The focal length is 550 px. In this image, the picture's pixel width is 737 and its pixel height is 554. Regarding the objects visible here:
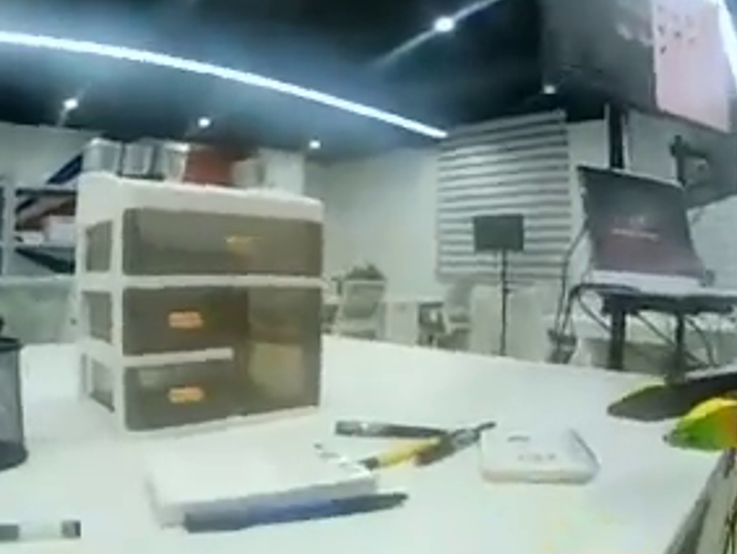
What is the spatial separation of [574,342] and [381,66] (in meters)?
2.96

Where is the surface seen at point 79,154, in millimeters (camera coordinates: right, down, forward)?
(-2879, -1291, 4924)

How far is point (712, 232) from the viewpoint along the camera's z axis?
13.506 ft

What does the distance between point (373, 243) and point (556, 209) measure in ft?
6.97

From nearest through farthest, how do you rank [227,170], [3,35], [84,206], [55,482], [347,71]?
[55,482]
[84,206]
[3,35]
[347,71]
[227,170]

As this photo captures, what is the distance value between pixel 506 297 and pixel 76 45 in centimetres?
430.8

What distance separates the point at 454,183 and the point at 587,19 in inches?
195.43

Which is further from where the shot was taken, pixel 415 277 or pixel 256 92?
pixel 415 277

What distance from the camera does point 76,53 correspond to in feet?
12.00

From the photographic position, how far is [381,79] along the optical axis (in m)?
4.71

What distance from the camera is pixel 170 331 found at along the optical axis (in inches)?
18.17

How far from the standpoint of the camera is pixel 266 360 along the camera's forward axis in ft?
1.77

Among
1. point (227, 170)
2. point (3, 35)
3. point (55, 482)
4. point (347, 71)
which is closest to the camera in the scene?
point (55, 482)

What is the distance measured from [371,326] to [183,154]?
2644mm

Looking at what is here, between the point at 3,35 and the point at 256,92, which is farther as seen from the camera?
the point at 256,92

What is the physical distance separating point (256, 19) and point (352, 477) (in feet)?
12.44

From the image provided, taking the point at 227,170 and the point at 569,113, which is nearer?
the point at 569,113

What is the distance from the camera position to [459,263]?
5738mm

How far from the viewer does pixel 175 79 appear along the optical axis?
14.630ft

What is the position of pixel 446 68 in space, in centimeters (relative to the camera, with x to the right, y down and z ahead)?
(70.7, -180.1, 450.9)

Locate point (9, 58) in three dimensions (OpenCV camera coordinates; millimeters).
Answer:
(-2791, -1828, 3462)

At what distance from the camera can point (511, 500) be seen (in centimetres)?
34.0

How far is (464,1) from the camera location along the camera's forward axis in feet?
11.09
